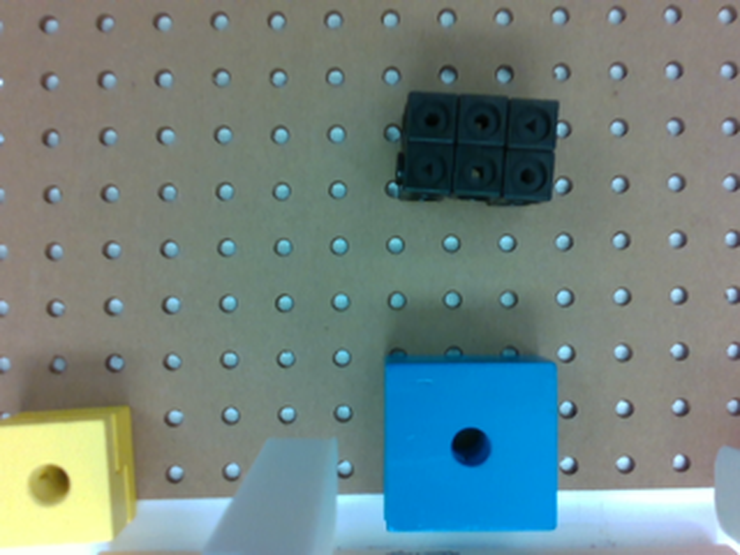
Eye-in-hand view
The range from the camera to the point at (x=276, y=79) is 31.9 cm.
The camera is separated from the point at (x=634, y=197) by 31.9 cm.
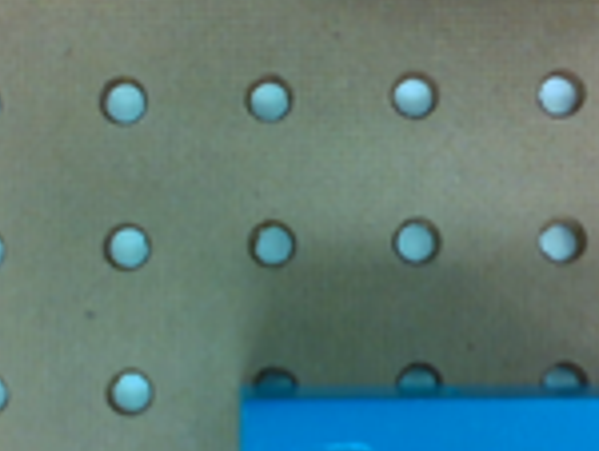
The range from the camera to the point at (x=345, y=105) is 21.5 cm.
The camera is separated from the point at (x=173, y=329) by 21.1 cm.
